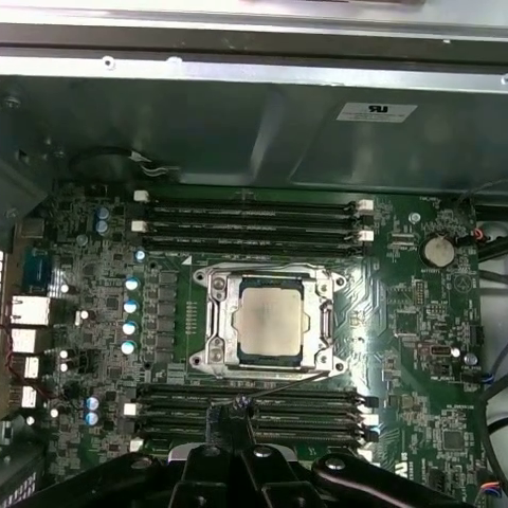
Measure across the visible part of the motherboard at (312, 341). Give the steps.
Actual size ≈ 28.8 cm
Opposite edges: (52, 329), (479, 349)
Size in the image = sqrt((479 - 52)^2 + (349 - 329)^2) = 427 px
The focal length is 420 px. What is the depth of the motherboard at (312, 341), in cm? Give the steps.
Depth = focal length * actual size / size in the image = 420 * 28.8 / 427 = 28.3 cm
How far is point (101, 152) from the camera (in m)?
0.236
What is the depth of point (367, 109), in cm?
18.0
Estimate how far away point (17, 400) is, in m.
0.261
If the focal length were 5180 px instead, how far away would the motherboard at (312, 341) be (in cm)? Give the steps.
Depth = focal length * actual size / size in the image = 5180 * 28.8 / 427 = 349.4 cm
